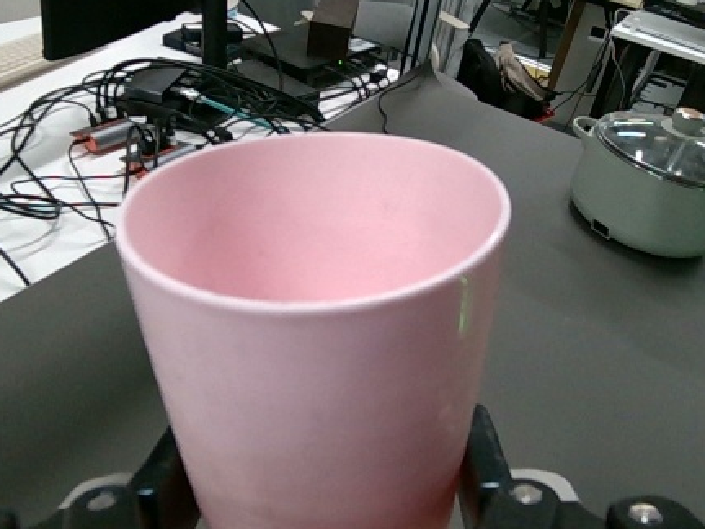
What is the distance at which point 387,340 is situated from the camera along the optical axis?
8.8 cm

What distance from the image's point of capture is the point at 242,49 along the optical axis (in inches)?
46.48

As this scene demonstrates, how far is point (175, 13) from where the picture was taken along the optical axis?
100.8 cm

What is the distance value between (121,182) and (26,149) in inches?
6.27

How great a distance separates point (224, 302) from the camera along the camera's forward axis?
0.285ft

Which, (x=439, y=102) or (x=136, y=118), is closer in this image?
(x=136, y=118)

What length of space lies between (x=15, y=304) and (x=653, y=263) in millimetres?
830

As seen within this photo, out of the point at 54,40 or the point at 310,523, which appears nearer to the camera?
the point at 310,523

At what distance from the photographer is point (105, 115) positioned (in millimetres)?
960

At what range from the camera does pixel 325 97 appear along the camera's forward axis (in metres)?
1.182

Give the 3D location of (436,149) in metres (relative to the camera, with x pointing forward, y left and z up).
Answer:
(0.139, -0.019, 0.026)

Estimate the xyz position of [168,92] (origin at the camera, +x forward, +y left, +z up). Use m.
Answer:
(1.007, 0.294, 0.277)

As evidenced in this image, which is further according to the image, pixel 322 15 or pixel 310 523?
pixel 322 15

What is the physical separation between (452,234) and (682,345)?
0.754 m

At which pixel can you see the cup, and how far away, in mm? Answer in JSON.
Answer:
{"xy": [320, 330], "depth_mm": 85}

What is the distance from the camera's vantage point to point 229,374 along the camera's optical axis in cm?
9.4

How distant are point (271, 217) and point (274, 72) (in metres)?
1.092

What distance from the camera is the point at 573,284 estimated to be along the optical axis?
0.840m
